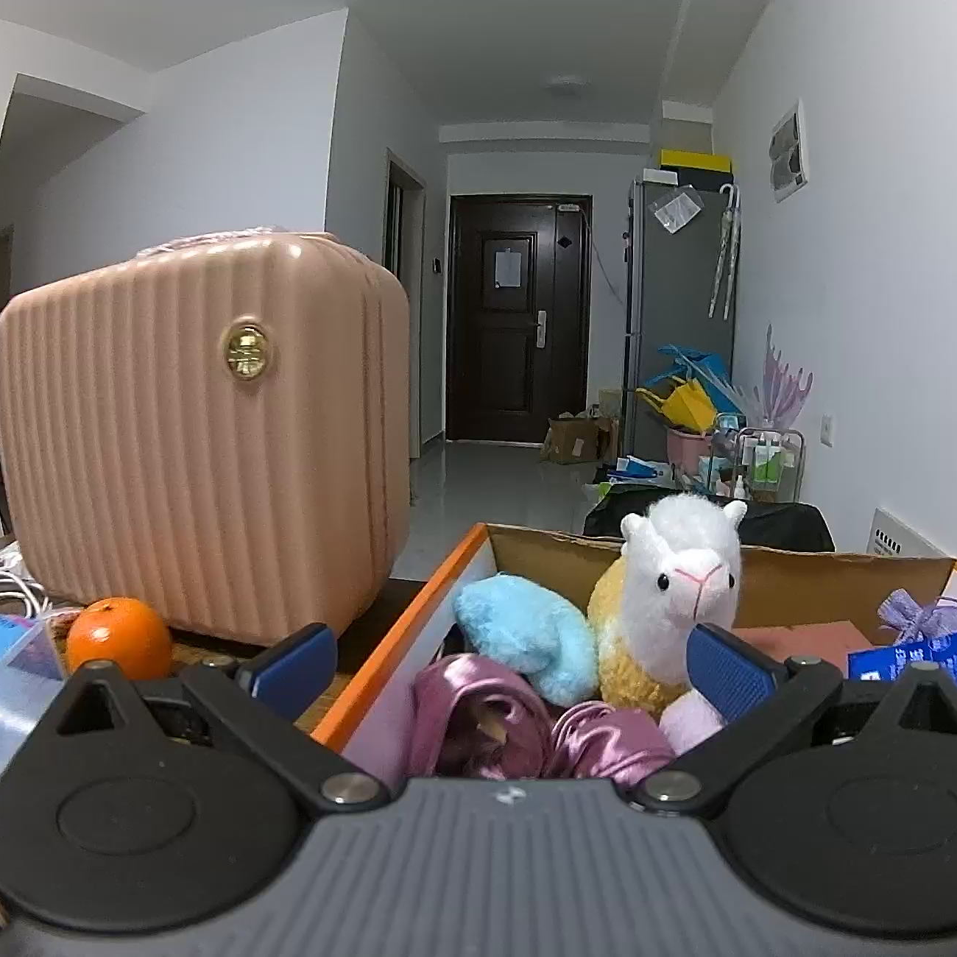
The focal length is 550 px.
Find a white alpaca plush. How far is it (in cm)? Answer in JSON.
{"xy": [679, 581], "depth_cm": 19.7}
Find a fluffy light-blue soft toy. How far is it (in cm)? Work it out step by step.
Location: (528, 637)
Edges: (464, 586), (598, 679)
Span in the image = √((598 − 464)² + (679 − 586)²) = 163 px
Actual span ≈ 7.8 cm
Depth = focal length × actual span / span in the image = 550 × 7.8 / 163 = 26.3 cm
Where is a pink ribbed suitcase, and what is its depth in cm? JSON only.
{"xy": [199, 442], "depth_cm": 25.3}
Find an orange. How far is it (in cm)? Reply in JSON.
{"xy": [118, 637], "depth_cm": 22.2}
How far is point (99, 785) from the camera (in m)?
0.047
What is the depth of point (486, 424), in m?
4.700
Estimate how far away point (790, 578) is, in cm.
30.5
